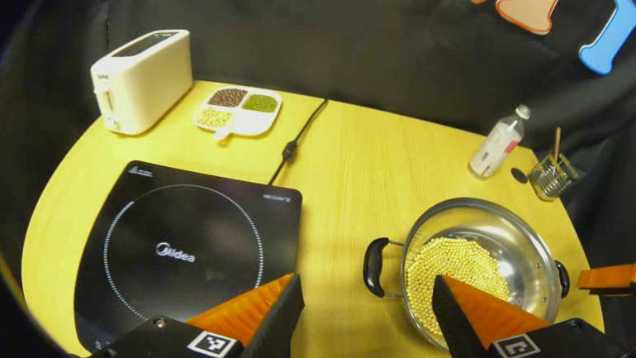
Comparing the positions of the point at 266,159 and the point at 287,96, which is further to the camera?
the point at 287,96

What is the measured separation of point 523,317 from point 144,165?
424 millimetres

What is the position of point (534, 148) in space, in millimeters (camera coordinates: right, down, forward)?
(573, -91, 528)

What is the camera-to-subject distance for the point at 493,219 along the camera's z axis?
0.319 meters

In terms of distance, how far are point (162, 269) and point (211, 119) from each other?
320 millimetres

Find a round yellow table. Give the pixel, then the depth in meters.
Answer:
(369, 198), 0.398 meters

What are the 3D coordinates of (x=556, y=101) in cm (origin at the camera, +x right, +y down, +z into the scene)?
(55.3, -21.2, 41.0)

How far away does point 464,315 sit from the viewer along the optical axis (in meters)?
0.087

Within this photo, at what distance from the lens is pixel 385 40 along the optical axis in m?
0.420

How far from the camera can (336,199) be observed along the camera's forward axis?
1.274 feet

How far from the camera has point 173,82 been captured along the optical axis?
45.4 cm

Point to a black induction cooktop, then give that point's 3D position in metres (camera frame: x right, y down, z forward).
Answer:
(187, 251), at (-0.143, 0.087, 0.251)

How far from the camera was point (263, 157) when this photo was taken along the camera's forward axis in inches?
16.69

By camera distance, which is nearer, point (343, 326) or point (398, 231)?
point (343, 326)

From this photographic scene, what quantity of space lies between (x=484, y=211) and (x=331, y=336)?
0.277 meters

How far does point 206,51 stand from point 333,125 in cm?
35.4

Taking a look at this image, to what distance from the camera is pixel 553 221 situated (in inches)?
15.47

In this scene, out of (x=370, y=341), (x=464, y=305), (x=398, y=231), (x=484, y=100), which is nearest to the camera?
(x=464, y=305)

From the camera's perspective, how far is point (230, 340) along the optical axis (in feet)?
0.236
